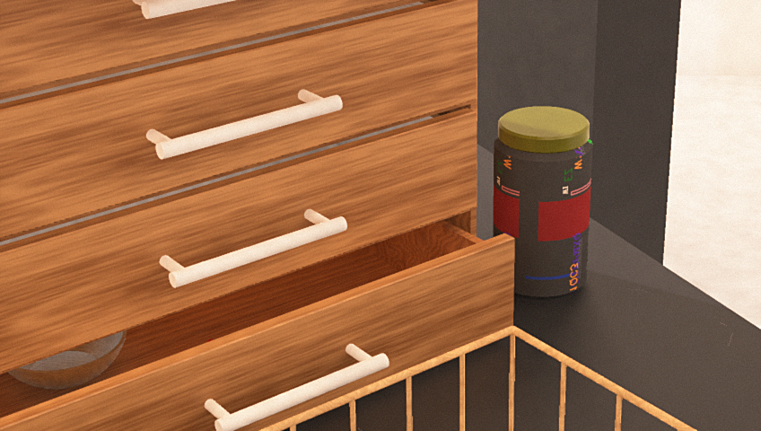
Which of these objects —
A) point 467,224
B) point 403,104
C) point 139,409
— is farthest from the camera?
point 467,224

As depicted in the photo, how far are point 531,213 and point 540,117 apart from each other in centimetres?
8.4

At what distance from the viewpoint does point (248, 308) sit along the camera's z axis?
1.158 meters

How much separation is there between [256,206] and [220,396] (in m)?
0.138

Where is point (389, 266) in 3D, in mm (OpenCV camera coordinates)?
(9, 46, 1223)

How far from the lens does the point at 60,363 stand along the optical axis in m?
1.075

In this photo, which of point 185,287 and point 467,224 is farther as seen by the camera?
point 467,224

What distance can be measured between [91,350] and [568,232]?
407mm

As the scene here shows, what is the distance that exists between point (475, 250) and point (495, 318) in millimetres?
70

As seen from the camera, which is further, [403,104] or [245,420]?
[403,104]

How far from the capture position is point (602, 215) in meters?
2.457

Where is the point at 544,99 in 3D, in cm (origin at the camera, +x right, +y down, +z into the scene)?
(30.2, -21.4, 250.0)

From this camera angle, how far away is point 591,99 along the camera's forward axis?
2355 millimetres

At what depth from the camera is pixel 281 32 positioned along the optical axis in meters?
0.955

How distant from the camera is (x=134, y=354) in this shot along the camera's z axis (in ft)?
3.585

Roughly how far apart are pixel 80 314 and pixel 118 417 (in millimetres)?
74

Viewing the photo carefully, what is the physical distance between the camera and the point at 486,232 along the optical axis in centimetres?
130.6

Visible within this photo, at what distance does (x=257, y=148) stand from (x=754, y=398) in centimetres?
42.1

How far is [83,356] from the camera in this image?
1.083 meters

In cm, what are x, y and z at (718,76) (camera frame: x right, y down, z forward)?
(103.5, -42.5, 415.3)

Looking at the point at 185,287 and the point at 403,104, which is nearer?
the point at 185,287

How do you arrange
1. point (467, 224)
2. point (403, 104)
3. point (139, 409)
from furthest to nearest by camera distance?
point (467, 224) → point (403, 104) → point (139, 409)

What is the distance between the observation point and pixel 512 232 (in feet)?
3.796
